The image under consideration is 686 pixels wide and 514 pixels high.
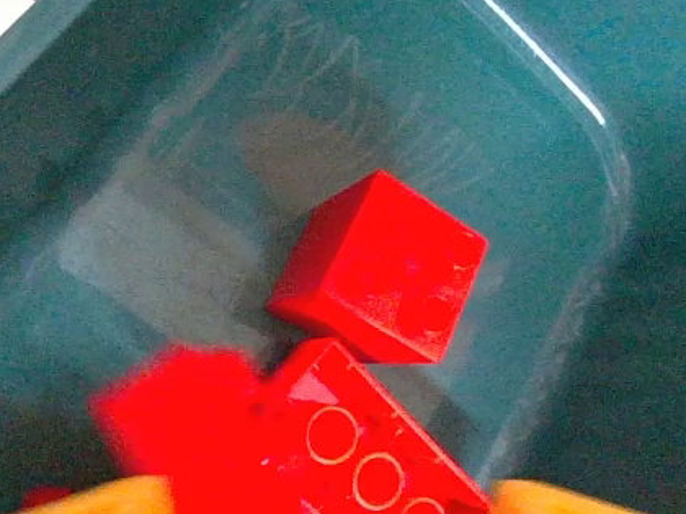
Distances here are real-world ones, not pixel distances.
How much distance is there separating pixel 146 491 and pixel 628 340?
0.490 ft

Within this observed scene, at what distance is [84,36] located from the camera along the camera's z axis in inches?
4.06

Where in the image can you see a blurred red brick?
(201, 509)

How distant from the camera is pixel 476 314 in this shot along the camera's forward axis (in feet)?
0.638

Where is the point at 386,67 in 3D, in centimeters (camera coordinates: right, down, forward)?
(1.3, -5.6, 19.2)

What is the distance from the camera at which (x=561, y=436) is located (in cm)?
18.3

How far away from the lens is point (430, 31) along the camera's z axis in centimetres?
19.9

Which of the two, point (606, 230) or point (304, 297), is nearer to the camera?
point (304, 297)

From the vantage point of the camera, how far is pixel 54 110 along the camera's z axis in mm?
113

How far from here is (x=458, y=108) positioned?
20.1 cm

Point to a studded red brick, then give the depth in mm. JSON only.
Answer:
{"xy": [373, 485], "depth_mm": 149}

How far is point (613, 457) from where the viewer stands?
0.542 ft

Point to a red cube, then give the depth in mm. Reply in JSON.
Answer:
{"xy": [381, 265], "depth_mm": 138}

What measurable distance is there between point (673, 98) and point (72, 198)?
17.4cm

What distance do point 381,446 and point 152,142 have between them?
9.2 centimetres

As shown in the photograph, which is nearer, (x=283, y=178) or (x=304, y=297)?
(x=304, y=297)

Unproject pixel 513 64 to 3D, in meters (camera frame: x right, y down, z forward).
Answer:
(0.054, -0.061, 0.208)

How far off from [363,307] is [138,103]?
0.237 feet

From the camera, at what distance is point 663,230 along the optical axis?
206 mm

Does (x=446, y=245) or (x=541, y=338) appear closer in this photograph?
(x=446, y=245)
